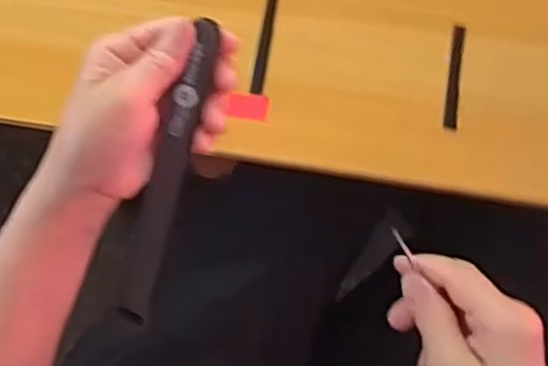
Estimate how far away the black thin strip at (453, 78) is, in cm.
48.9
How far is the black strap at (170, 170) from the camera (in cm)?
40.2
